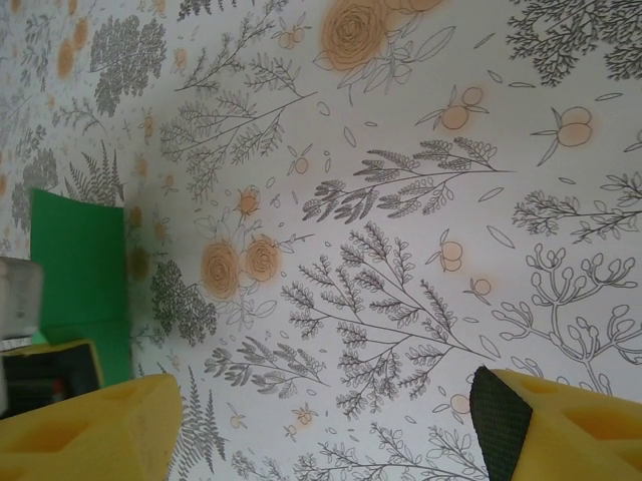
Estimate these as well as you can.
### How far laterally do the gripper fingers have to travel to be aligned with the green paper at column 76, row 235?
Probably 19.5 centimeters left.

### How far must the jaws travel forward to reach the level of the green paper at column 76, row 235?
About 21.1 centimeters.

